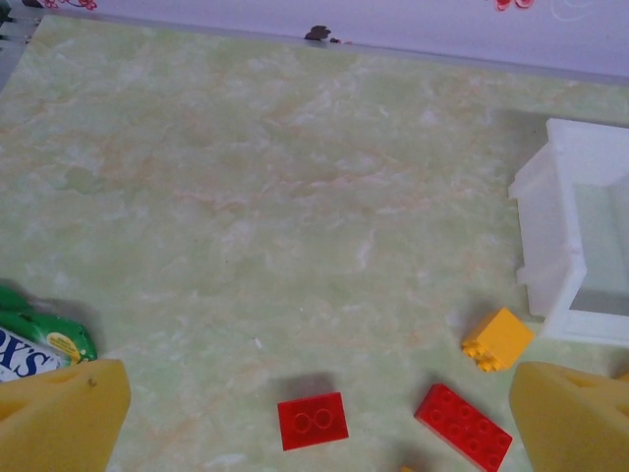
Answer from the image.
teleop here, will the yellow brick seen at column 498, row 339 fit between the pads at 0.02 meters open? no
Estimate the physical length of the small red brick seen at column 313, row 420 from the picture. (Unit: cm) 4.8 centimeters
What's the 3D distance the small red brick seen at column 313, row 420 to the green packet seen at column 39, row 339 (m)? 0.220 meters
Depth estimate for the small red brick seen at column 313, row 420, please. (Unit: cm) 28.1 centimeters
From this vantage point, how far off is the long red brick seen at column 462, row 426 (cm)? 28.5 centimeters
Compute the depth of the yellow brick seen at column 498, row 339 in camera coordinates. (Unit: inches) 11.9 inches
